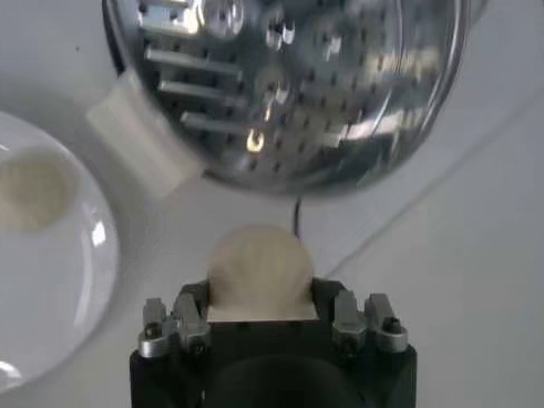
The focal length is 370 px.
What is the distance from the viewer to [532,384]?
80.4 cm

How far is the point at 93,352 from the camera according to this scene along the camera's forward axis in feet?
1.474

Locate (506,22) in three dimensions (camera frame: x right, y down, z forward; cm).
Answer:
(39.0, -30.1, 62.9)

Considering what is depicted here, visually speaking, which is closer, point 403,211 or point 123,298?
point 123,298

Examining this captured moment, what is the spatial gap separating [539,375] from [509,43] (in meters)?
0.686

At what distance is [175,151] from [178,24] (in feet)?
0.384

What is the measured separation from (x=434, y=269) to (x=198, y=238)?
41.6cm

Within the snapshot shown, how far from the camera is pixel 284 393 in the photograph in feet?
0.393

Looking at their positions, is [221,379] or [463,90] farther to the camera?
[463,90]

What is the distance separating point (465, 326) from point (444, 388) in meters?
0.127

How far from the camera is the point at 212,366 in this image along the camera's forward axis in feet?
0.453

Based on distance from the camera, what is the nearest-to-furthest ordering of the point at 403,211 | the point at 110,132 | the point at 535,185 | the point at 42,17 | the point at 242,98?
the point at 110,132 < the point at 242,98 < the point at 42,17 < the point at 403,211 < the point at 535,185

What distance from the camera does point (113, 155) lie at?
429 mm

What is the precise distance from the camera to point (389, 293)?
0.610 meters

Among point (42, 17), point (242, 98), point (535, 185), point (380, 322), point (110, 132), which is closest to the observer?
point (380, 322)

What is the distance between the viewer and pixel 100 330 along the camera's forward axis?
44.9 cm

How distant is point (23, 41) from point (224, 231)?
1.035ft

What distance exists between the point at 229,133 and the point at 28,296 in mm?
311

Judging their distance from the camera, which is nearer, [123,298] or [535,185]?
[123,298]

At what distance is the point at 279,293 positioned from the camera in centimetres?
22.7

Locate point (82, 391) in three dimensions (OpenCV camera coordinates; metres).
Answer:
(-0.245, 0.242, 0.450)

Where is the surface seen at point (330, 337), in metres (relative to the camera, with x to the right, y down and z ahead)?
(0.025, 0.057, 0.157)

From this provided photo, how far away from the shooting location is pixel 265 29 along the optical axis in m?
0.328
